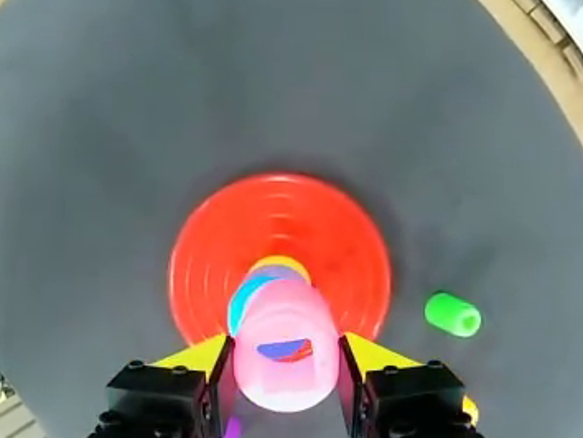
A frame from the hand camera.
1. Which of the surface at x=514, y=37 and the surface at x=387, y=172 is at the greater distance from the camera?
surface at x=514, y=37
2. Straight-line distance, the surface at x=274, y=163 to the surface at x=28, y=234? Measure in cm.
25.4
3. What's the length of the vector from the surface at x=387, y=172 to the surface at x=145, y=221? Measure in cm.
20.4
